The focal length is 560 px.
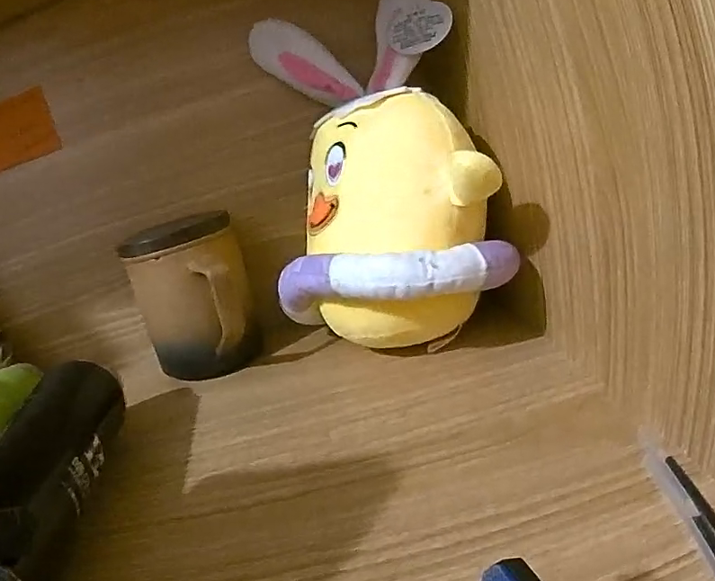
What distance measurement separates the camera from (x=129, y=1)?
403mm

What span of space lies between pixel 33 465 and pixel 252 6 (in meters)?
0.392

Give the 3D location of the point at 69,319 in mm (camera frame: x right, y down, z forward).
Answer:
(-259, 19, 458)

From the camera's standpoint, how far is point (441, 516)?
218 millimetres

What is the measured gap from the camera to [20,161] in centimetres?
41.7

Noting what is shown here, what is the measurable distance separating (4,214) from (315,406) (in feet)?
1.094

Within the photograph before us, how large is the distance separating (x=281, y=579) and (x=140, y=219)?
350 millimetres

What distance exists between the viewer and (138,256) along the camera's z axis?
0.374 metres

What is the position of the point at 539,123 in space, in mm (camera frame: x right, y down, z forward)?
(108, -100, 304)

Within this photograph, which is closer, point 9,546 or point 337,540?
point 9,546

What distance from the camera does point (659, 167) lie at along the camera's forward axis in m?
0.210

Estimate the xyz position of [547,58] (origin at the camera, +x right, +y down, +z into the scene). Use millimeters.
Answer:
(106, -128, 271)

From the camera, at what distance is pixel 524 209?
1.168 feet

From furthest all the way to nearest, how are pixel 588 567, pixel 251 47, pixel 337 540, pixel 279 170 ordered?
pixel 279 170 > pixel 251 47 > pixel 337 540 > pixel 588 567

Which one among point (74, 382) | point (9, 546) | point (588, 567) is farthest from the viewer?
point (74, 382)

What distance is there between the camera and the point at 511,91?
325mm

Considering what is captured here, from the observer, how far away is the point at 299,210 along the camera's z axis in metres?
0.477

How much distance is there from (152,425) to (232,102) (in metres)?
0.272

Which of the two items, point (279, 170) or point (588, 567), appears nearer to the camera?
point (588, 567)

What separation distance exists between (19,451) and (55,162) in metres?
0.296

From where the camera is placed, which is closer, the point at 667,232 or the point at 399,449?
the point at 667,232

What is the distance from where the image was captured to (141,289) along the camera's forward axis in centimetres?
38.9

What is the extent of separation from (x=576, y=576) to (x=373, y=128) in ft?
0.898
